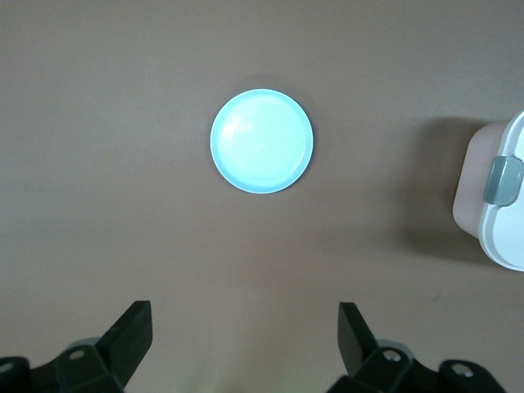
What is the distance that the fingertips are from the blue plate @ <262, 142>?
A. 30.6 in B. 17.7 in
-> B.
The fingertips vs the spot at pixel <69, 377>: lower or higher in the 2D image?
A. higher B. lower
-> A.
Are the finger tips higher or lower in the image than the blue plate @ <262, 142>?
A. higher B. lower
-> B.
